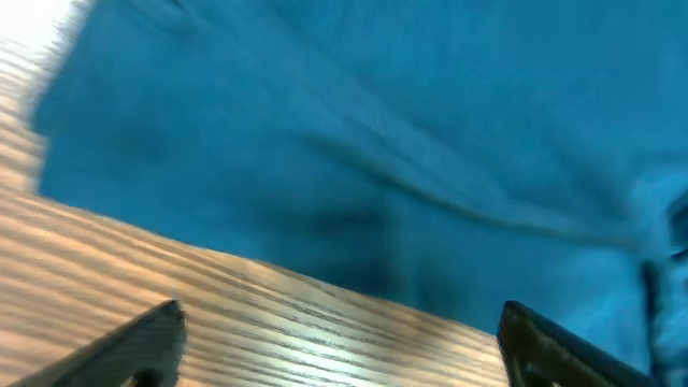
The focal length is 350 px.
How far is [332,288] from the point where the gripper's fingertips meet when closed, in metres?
0.104

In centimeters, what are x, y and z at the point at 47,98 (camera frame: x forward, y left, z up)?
(12.9, 11.1, 3.6)

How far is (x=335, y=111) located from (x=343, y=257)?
3.13 inches

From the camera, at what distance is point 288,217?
17.7 centimetres

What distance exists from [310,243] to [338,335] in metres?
0.064

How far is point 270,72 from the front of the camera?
0.156 m

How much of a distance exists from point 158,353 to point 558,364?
0.088 m

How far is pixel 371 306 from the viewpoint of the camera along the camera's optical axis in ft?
0.693

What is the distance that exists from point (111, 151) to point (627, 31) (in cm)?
31.3

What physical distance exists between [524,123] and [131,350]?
228 millimetres

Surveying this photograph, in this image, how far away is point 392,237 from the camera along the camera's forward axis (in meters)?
0.204

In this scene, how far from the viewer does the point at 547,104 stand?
22.2 centimetres

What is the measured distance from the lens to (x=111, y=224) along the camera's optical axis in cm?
14.8

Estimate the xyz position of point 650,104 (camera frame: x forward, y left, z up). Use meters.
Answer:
(0.261, -0.232, 0.068)

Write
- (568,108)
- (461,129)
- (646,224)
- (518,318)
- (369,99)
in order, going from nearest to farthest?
(518,318) < (369,99) < (461,129) < (568,108) < (646,224)

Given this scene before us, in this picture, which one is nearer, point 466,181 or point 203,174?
point 203,174

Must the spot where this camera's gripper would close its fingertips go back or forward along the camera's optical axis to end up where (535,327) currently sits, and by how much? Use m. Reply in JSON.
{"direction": "back", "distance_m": 0.017}

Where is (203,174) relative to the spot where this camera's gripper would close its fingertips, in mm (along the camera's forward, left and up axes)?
(61, 62, 43)

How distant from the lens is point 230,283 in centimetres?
17.4

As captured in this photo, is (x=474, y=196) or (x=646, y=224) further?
(x=646, y=224)

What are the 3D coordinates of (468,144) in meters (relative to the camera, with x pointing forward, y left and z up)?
(0.207, -0.073, 0.030)

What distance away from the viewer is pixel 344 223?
18.9cm

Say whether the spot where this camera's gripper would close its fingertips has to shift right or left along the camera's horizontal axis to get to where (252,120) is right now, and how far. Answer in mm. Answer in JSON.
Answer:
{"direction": "left", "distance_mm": 41}

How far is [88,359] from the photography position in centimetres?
6.2

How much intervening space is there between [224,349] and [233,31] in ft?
0.510

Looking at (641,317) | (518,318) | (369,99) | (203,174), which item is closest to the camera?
(518,318)
